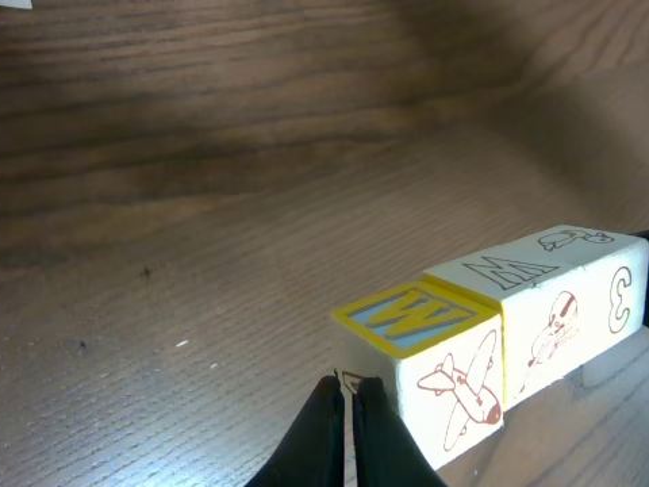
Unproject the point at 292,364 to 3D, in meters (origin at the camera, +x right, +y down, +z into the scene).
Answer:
(-0.016, 0.061, 0.221)

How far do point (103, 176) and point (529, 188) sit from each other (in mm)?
276

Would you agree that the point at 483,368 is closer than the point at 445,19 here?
Yes

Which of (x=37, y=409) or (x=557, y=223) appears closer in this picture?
(x=37, y=409)

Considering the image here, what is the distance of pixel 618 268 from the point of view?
11.4 centimetres

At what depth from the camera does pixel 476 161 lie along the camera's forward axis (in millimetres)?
297

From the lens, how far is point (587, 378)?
0.316 m

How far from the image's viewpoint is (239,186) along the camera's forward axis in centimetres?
22.3

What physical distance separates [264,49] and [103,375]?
178mm

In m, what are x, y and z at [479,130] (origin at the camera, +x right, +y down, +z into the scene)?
(0.109, -0.080, 0.303)

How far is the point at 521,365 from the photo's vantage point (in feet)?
0.327

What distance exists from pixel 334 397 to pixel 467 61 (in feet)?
0.962

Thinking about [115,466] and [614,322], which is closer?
[614,322]

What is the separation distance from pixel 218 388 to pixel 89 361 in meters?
0.055

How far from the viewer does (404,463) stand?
0.192 feet

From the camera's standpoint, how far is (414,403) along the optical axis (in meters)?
0.085

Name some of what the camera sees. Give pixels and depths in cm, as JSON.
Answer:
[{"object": "yellow-topped block", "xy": [456, 357], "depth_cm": 8.9}]

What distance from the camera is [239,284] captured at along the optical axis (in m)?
0.216
